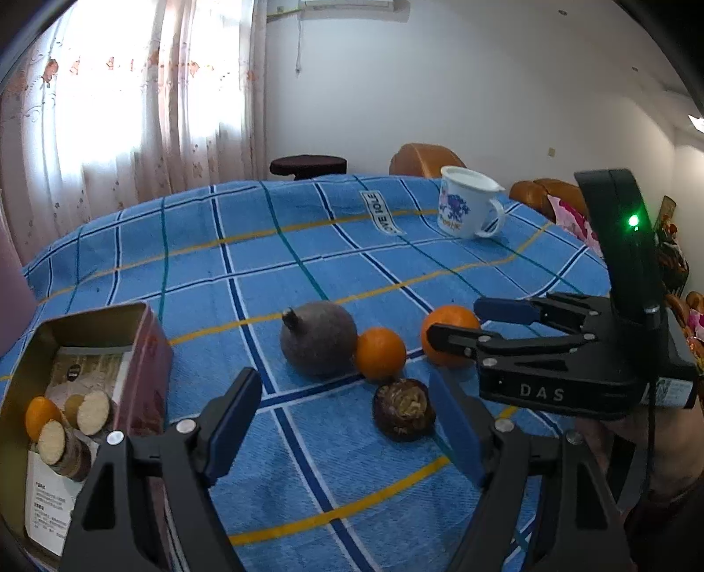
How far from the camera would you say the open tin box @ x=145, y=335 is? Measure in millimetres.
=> 140 millimeters
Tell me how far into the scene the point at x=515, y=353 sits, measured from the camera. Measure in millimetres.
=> 112 millimeters
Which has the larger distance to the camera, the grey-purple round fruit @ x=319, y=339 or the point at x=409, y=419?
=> the grey-purple round fruit @ x=319, y=339
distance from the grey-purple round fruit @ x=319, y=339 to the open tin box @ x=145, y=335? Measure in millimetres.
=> 116 millimeters
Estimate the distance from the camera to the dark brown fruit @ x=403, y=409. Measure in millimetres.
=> 137 millimeters
